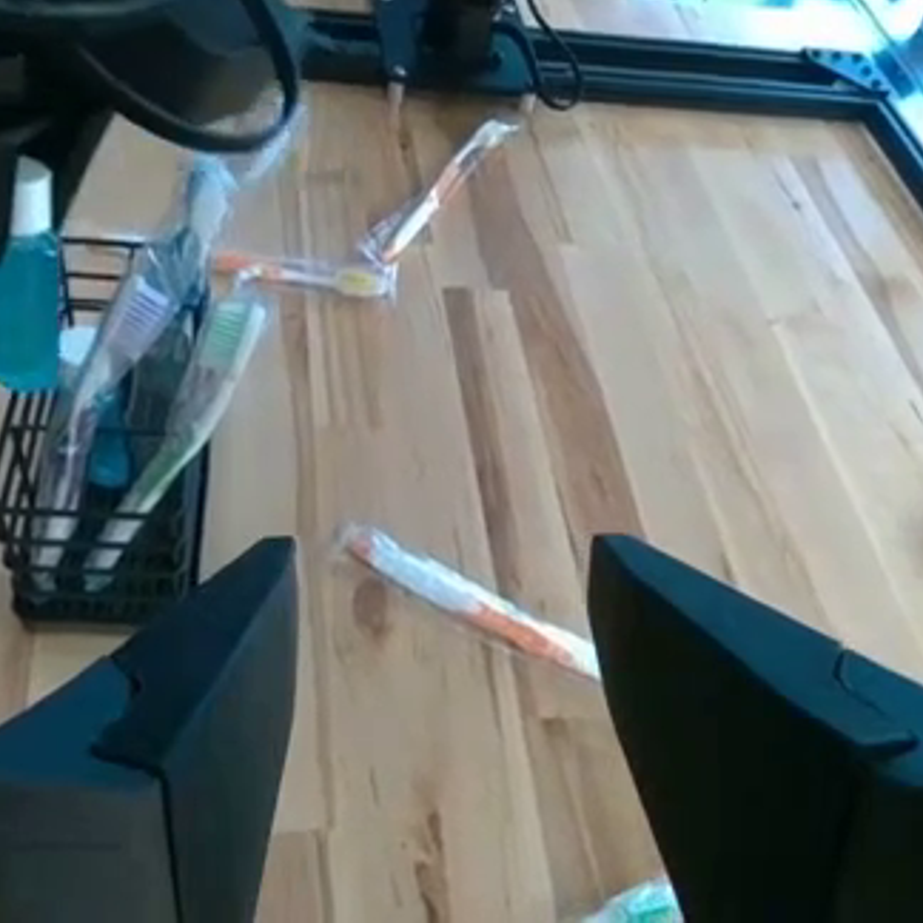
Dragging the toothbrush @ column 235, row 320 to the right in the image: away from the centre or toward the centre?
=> toward the centre
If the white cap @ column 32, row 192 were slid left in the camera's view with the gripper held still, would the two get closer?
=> no
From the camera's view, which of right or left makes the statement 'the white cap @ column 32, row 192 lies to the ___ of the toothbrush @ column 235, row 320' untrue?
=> right
